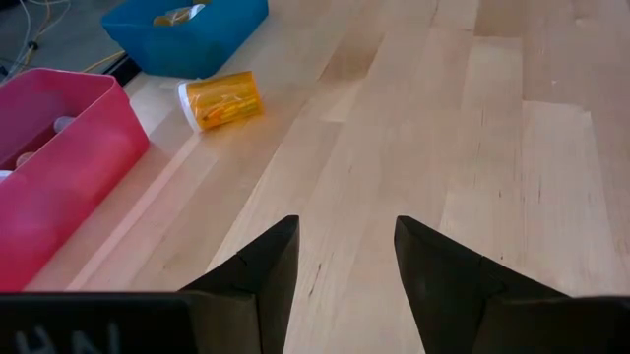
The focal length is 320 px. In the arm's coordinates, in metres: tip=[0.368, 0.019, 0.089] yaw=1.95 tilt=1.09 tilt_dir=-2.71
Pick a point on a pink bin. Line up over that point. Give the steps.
Pink bin: at (53, 191)
Where the gripper would land: (355, 329)
Error right in the image: about -0.214 m
Error up in the image: about 0.092 m
Image right, in the arm's axes = (cos(yaw), sin(yaw)) = (cos(1.95), sin(1.95)) = (-0.370, 0.929)
Image up, in the arm's axes = (-sin(yaw), cos(yaw)) = (-0.929, -0.370)
Move = error right * image right + error up * image up = -0.214 * (-0.370, 0.929) + 0.092 * (-0.929, -0.370) = (-0.006, -0.233) m
Goal = tip + move = (0.368, 0.019) + (-0.006, -0.233) = (0.362, -0.214) m
Length of the move = sqrt((-0.006)^2 + (-0.233)^2) = 0.233 m
Lined up before the move (within 0.02 m)? 0.233 >= 0.02, so no
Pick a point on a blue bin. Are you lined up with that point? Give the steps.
Blue bin: at (182, 50)
Where the gripper would land: (355, 329)
Error right in the image: about -0.163 m
Error up in the image: about 0.277 m
Image right, in the arm's axes = (cos(yaw), sin(yaw)) = (cos(1.95), sin(1.95)) = (-0.370, 0.929)
Image up, in the arm's axes = (-sin(yaw), cos(yaw)) = (-0.929, -0.370)
Move = error right * image right + error up * image up = -0.163 * (-0.370, 0.929) + 0.277 * (-0.929, -0.370) = (-0.197, -0.254) m
Goal = tip + move = (0.368, 0.019) + (-0.197, -0.254) = (0.171, -0.235) m
Length of the move = sqrt((-0.197)^2 + (-0.254)^2) = 0.321 m
Lined up (within 0.02 m)? 0.321 >= 0.02, so no
